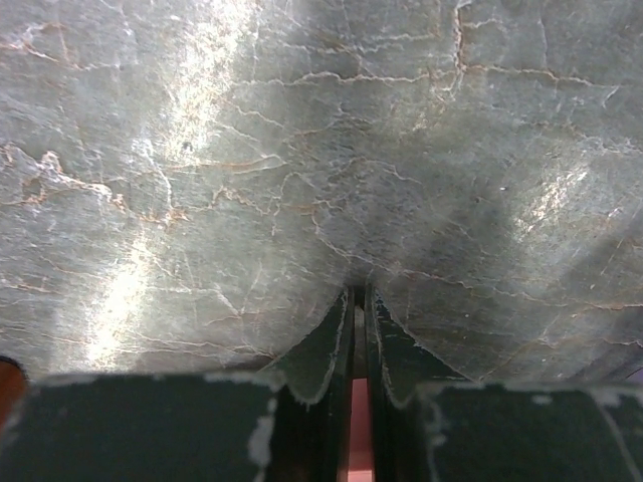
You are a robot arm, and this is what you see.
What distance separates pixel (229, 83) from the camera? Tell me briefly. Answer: Pixel (229, 83) has a depth from the camera of 110 mm.
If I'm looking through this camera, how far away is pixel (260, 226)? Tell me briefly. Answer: Pixel (260, 226) sits 134 mm from the camera.
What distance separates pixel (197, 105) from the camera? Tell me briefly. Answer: Pixel (197, 105) has a depth from the camera of 113 mm.
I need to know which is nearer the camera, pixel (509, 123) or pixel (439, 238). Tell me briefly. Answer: Comparing pixel (509, 123) with pixel (439, 238), the nearer to the camera is pixel (509, 123).
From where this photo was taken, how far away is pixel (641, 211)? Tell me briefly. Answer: Pixel (641, 211) lies at roughly 130 mm from the camera.
